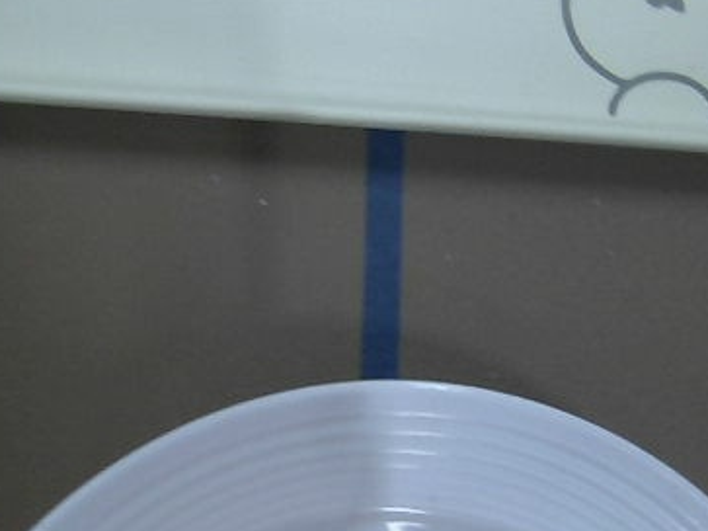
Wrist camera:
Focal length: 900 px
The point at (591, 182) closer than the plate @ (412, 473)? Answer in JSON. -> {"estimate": false}
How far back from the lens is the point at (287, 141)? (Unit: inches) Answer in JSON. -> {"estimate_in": 9.6}
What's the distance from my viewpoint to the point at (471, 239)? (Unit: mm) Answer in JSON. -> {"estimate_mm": 247}
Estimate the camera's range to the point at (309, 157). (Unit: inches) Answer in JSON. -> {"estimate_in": 9.6}
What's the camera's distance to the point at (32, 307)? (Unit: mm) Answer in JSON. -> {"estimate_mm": 227}
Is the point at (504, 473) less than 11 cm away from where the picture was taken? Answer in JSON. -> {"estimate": false}
